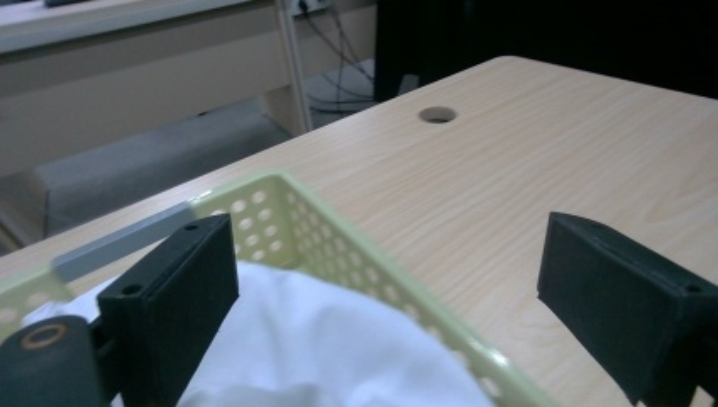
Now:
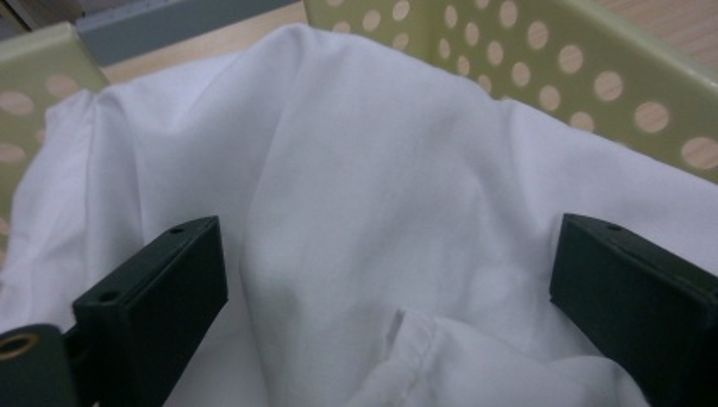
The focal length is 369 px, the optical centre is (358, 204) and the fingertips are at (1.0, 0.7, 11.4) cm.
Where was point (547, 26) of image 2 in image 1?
[341, 241]
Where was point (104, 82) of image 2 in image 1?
[65, 294]
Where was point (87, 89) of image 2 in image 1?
[52, 300]
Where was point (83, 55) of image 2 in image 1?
[55, 278]
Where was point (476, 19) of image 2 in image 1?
[315, 231]
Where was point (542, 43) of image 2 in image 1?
[342, 247]
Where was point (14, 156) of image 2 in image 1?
out of view
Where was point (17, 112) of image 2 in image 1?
[5, 321]
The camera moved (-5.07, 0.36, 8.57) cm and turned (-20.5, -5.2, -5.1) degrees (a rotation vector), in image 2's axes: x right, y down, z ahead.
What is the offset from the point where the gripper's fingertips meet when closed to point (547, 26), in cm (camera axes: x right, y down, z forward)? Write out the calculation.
Same point in image 1: (341, 241)
Lens distortion: small
With the camera's turn undone = (341, 241) rotated by (20.5, 5.2, 5.1) degrees = (378, 107)
Parallax in x = 378 − 547 = -169 px
Pixels from centre = 378 − 358 = 20 px
Depth = (focal length × move right − pixels from centre × move ahead) ÷ parallax = (369 × (-5.07) − 20 × 8.57) ÷ (-169) = (-1870.83 − 171.4) ÷ (-169) = -2042.23 ÷ (-169) = 12.1 cm
Right of the camera = (x − centre x) × depth ÷ focal length = (547 − 358) × 12.1 ÷ 369 = 6.2 cm
Down from the camera = (y − centre y) × depth ÷ focal length = (26 − 204) × 12.1 ÷ 369 = -5.8 cm
Offset = (right, down, depth) − fingertips = (6.2, -5.8, 12.1) − (1.0, 0.7, 11.4) = (5.2, -6.5, 0.7) cm
If I closed now, would that point be between the fingertips? no
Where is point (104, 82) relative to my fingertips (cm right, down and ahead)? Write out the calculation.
Same point in image 1: (65, 294)
Lens distortion: small
With the camera's turn undone = (65, 294) rotated by (20.5, 5.2, 5.1) degrees = (118, 136)
Parallax in y = 136 − 82 = 54 px
Pixels from centre = 136 − 204 = -68 px
Depth = (focal length × move down − pixels from centre × move ahead) ÷ parallax = (369 × 0.36 − (-68) × 8.57) ÷ 54 = (132.84 − (-582.76)) ÷ 54 = 715.6 ÷ 54 = 13.3 cm
Right of the camera = (x − centre x) × depth ÷ focal length = (104 − 358) × 13.3 ÷ 369 = -9.2 cm
Down from the camera = (y − centre y) × depth ÷ focal length = (82 − 204) × 13.3 ÷ 369 = -4.4 cm
Offset = (right, down, depth) − fingertips = (-9.2, -4.4, 13.3) − (1.0, 0.7, 11.4) = (-10.2, -5.1, 1.9) cm
If I closed now, would that point be between the fingertips? no
